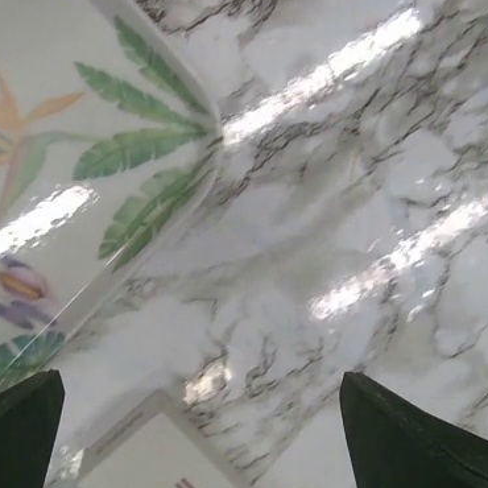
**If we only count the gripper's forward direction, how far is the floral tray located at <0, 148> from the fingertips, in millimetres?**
137 millimeters.

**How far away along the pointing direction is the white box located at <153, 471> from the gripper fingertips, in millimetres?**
25 millimeters.

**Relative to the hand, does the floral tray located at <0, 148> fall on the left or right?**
Left.

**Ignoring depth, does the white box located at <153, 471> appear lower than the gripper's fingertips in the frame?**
Yes.

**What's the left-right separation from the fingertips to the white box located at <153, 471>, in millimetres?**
Left by 28 millimeters.

